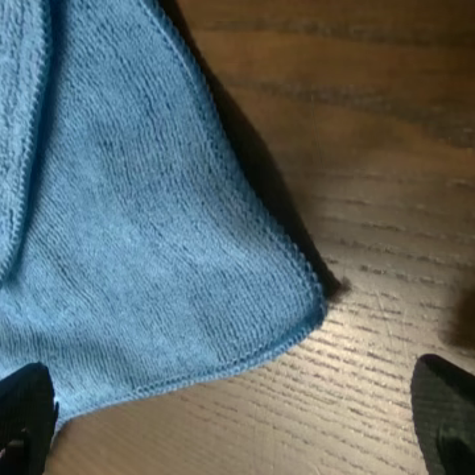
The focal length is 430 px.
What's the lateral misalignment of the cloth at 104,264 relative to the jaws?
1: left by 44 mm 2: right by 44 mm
1: left by 44 mm

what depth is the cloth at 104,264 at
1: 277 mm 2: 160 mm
2: 160 mm

